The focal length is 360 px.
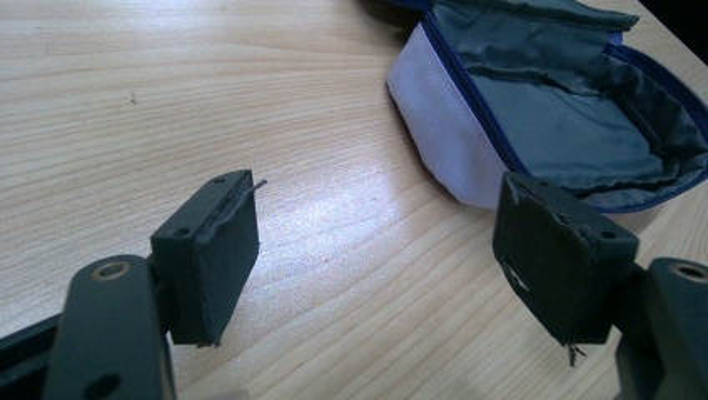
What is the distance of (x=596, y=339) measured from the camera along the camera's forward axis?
0.242 feet

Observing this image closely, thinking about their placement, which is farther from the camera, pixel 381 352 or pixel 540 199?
pixel 381 352

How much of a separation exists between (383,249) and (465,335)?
1.94 inches

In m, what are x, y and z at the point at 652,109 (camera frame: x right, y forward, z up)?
(0.226, 0.272, 0.069)

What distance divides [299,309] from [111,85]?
12.0cm

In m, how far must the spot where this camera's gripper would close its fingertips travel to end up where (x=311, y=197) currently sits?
0.055

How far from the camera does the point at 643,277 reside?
0.066 meters

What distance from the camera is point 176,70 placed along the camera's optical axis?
0.537ft

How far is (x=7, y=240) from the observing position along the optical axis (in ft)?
0.365

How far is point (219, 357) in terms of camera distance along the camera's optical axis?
11.6cm

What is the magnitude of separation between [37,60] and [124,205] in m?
0.074

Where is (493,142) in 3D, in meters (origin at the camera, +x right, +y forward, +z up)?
(0.060, 0.155, 0.025)

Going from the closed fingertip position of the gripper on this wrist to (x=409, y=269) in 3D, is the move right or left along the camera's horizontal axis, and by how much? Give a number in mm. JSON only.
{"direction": "right", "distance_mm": 19}

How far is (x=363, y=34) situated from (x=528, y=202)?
18.2 cm

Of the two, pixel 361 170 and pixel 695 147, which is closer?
pixel 361 170

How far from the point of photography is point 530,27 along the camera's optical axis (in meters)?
0.245

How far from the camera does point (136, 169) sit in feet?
0.446

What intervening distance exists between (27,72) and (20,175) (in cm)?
4.7

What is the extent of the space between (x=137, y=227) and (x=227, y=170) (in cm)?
3.9

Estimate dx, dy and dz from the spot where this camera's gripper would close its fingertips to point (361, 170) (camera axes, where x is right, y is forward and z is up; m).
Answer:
(-0.001, 0.066, 0.009)

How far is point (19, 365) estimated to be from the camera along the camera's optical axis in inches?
2.27

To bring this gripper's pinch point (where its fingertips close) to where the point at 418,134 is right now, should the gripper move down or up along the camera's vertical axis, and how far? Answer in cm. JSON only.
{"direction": "up", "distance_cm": 2.9}

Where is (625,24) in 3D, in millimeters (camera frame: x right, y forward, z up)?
(202, 268, 131)

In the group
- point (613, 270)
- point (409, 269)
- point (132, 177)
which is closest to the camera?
point (613, 270)

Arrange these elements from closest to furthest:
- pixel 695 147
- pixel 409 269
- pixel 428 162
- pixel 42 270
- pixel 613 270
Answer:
1. pixel 613 270
2. pixel 42 270
3. pixel 409 269
4. pixel 428 162
5. pixel 695 147

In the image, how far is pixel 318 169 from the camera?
0.165 metres

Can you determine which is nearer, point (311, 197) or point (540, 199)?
point (540, 199)
